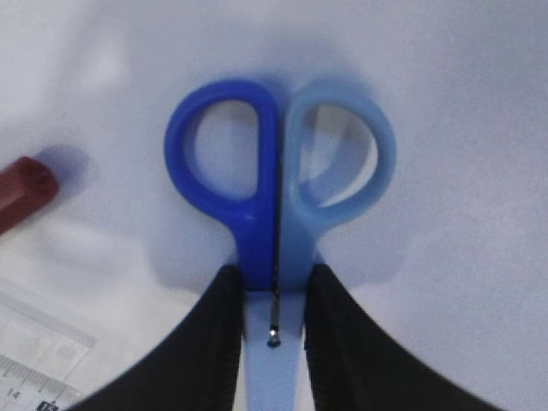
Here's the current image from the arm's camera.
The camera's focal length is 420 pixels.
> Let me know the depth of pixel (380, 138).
about 96 millimetres
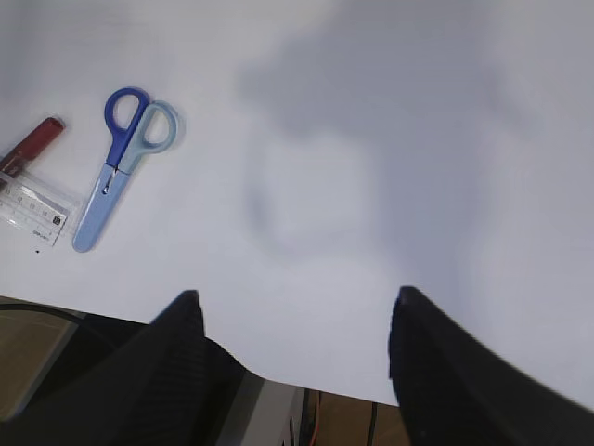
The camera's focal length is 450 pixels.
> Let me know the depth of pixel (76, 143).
about 324 millimetres
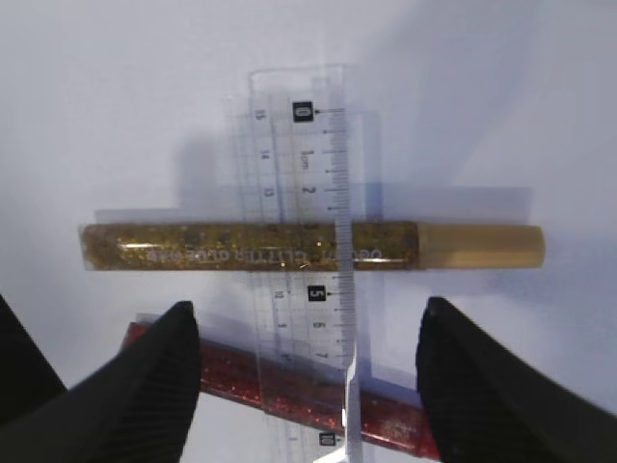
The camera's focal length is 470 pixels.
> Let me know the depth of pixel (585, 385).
about 147 millimetres
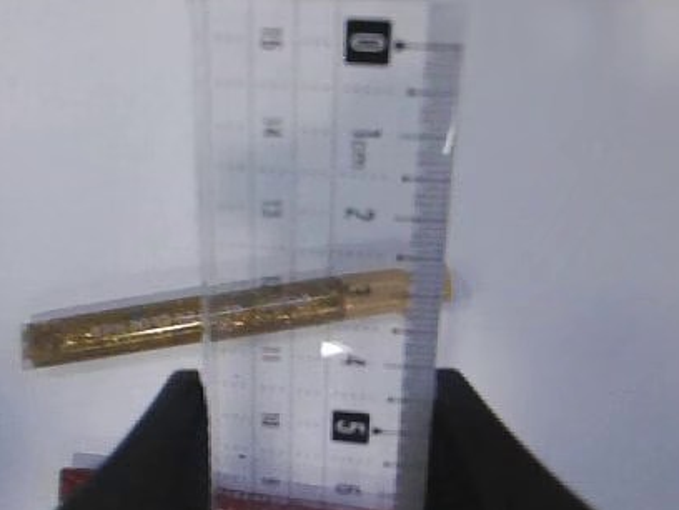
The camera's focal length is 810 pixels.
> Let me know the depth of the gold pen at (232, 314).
about 109 millimetres
